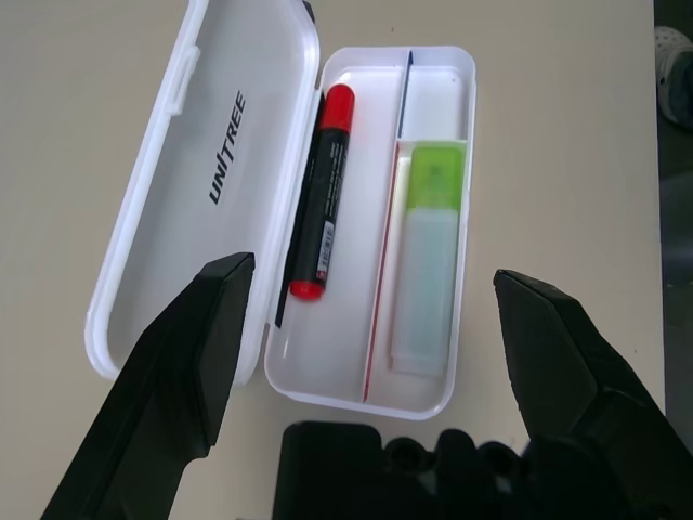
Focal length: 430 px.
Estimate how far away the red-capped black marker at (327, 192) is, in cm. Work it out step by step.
Real span: about 1.6 cm
Edges: (309, 190), (339, 194)
Span in pixels = sqrt((339 - 309)^2 + (194 - 190)^2) = 30 px
Distance from the camera = focal length * real span / span in pixels = 430 * 1.6 / 30 = 22.9 cm
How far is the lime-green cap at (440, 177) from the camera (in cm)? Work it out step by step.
Real span: about 2.6 cm
Edges: (410, 175), (461, 179)
Span in pixels = sqrt((461 - 410)^2 + (179 - 175)^2) = 51 px
Distance from the camera = focal length * real span / span in pixels = 430 * 2.6 / 51 = 21.9 cm
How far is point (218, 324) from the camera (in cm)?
9.1
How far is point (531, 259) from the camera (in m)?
0.206
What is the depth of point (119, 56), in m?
0.312
